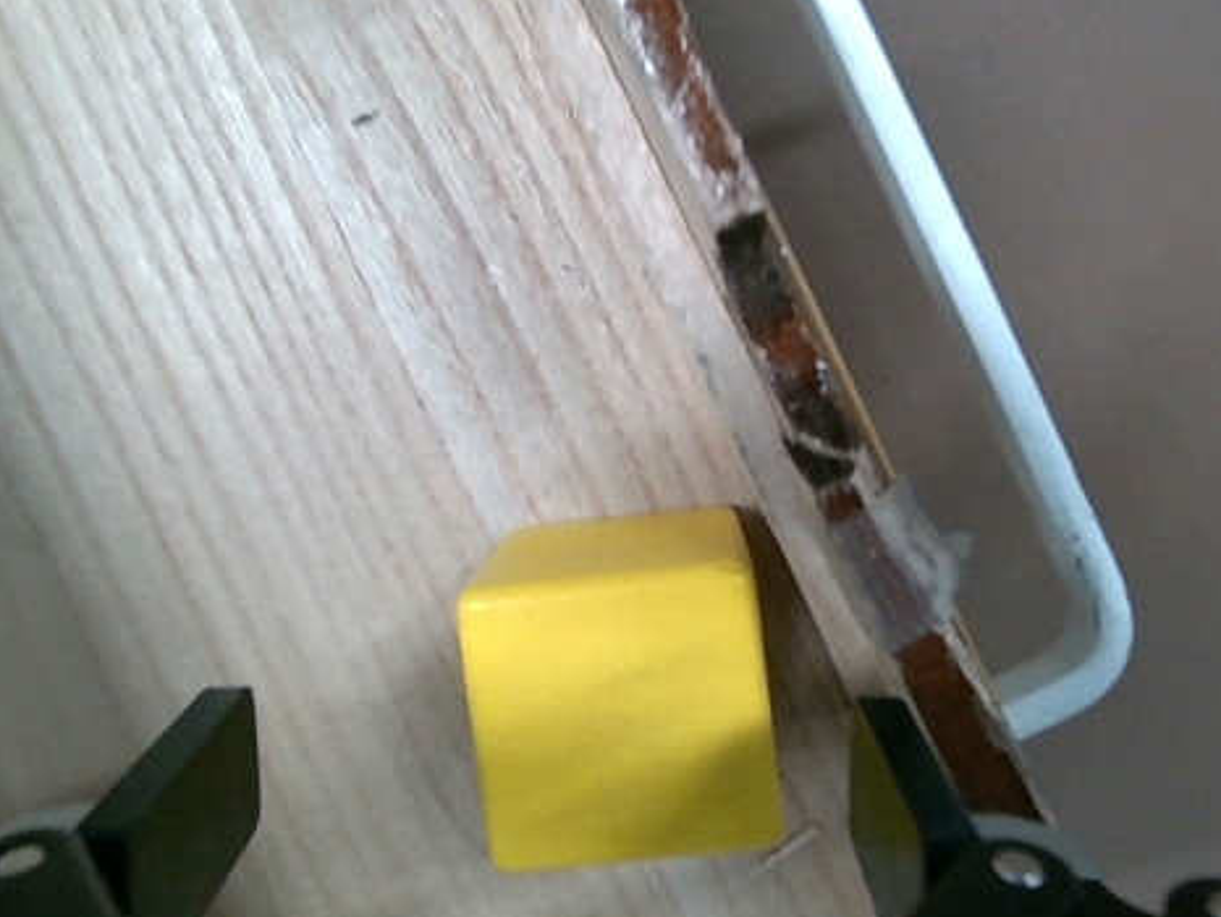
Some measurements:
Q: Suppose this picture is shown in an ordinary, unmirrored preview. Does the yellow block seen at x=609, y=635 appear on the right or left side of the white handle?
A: Left.
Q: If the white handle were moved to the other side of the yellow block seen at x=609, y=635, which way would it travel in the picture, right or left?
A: Left.
